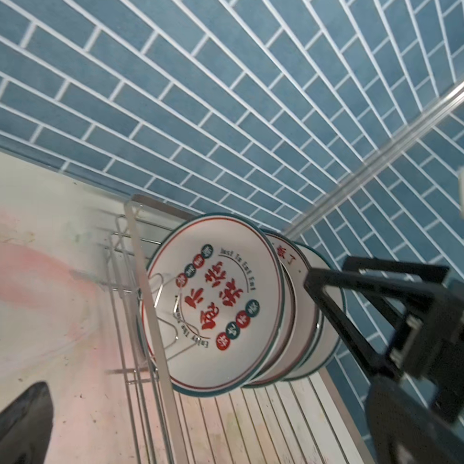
### how far do the fingers have to go forward to get to the plate at (x=215, y=279)
In centimeters, please.
27.0 cm

### Which way should I jog the tool to line it up with the plate at (x=215, y=279), left or right?
right

